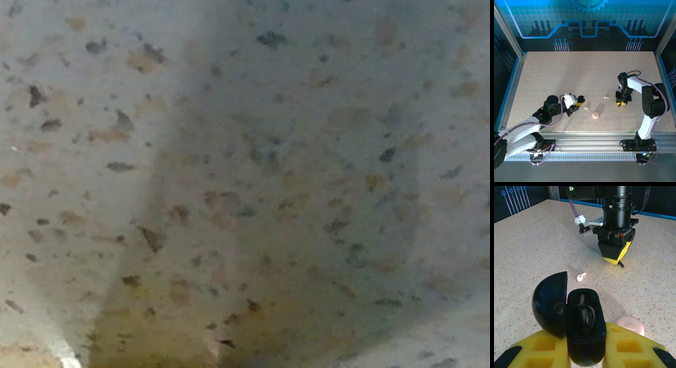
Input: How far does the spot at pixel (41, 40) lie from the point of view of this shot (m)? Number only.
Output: 0.06
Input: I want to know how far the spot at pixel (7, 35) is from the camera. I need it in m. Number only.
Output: 0.06
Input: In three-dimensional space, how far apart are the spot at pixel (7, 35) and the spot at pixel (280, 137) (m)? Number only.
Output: 0.03
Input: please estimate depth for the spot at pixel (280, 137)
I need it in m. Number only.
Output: 0.07
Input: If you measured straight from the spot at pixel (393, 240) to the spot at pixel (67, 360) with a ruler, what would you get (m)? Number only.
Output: 0.05
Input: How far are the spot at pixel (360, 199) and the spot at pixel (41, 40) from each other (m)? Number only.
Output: 0.04
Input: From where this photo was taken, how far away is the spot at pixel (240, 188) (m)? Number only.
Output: 0.07
